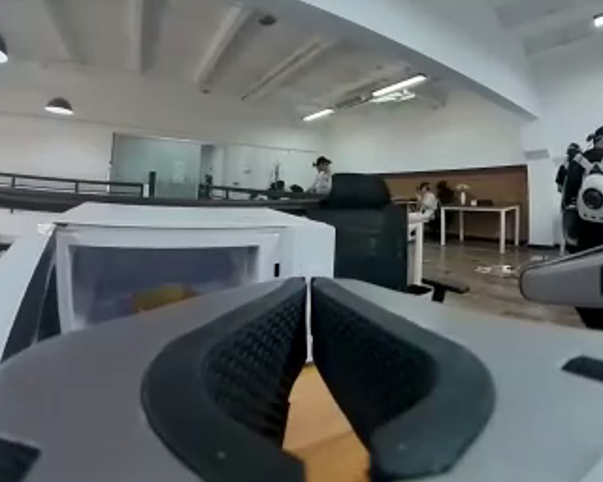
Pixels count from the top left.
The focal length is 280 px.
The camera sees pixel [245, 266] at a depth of 1.6 ft.
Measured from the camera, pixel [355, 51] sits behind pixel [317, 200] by 8.4 ft.
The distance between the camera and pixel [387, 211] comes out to 4.7 ft.
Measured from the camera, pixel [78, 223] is 1.1 ft away.
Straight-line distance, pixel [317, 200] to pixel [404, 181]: 14.9 ft.
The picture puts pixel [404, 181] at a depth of 17.5 ft.
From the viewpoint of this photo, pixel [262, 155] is 18.3 ft away.
